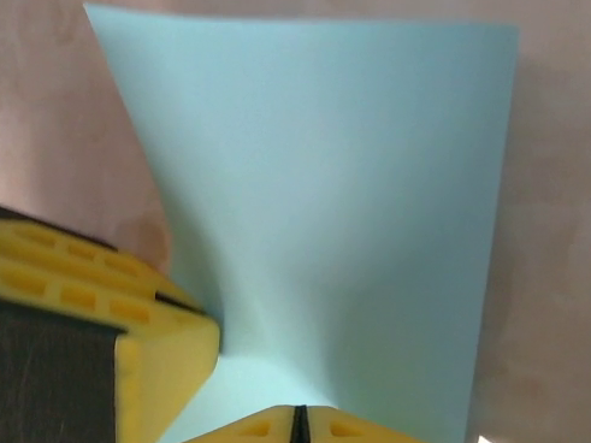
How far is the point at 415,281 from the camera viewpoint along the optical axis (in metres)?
0.100

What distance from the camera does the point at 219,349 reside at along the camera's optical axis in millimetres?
136

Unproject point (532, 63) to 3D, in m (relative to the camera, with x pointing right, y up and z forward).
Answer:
(0.042, 0.028, 0.084)

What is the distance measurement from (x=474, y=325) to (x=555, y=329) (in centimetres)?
1.5

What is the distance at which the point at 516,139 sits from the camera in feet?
0.284

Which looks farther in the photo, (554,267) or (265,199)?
(265,199)

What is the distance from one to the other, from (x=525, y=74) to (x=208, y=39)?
79mm

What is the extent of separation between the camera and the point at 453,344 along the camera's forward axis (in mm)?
97

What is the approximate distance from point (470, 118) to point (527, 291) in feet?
0.114

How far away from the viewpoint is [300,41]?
0.364ft

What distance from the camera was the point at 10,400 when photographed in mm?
88

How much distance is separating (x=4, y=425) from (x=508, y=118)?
0.366 feet

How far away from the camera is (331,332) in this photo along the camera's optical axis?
11.4 cm

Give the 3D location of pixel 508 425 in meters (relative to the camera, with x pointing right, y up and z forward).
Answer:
(0.043, -0.041, 0.091)

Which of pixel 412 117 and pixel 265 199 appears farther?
pixel 265 199

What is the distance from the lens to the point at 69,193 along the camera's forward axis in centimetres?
17.2

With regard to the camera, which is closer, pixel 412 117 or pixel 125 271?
pixel 412 117

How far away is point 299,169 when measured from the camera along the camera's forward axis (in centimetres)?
11.4

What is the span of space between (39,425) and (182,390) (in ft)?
0.113

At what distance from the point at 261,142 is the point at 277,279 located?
0.115 feet

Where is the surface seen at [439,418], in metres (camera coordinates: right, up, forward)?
(0.031, -0.043, 0.100)

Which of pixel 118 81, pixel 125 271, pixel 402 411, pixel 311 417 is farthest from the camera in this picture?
pixel 118 81

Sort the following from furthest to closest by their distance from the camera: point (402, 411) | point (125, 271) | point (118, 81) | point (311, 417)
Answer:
point (118, 81)
point (125, 271)
point (402, 411)
point (311, 417)
